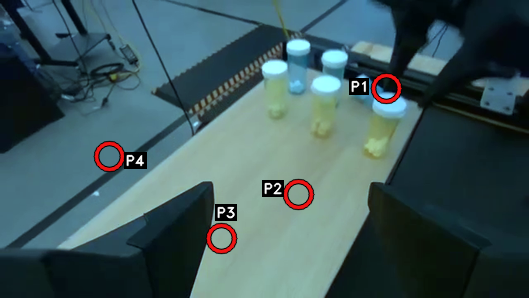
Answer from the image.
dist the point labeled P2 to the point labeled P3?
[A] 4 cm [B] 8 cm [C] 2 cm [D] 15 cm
B
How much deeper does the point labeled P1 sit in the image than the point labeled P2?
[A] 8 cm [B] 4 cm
B
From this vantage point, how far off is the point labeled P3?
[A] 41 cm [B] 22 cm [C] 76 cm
B
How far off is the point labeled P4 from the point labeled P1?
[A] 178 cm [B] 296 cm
A
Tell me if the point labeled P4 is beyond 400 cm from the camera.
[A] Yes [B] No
B
